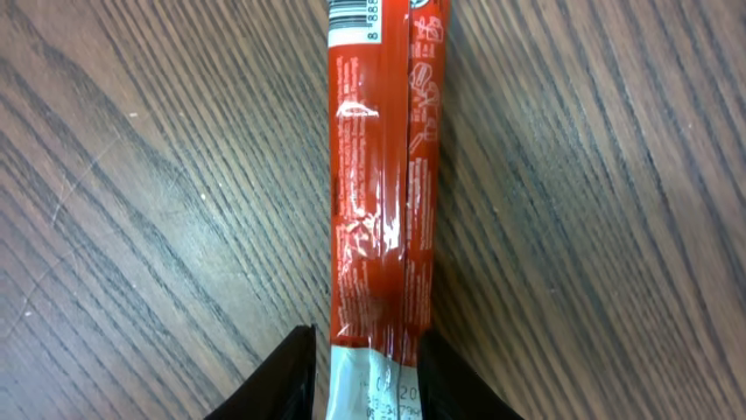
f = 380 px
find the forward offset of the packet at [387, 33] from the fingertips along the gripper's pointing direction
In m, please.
Approx. 0.025 m.
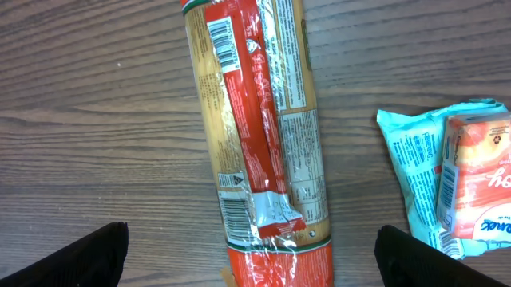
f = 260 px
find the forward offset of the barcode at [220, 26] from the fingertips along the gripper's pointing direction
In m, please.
Approx. 0.104 m.
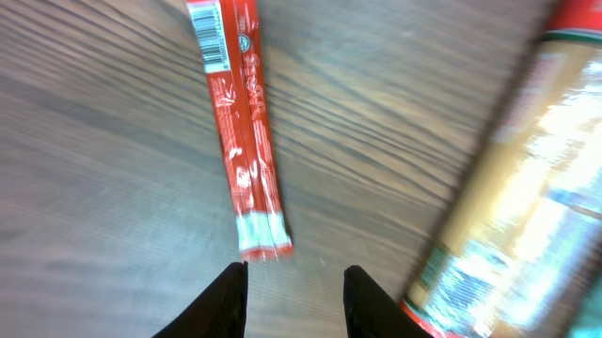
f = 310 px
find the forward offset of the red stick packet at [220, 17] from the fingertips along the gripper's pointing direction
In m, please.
Approx. 0.095 m.
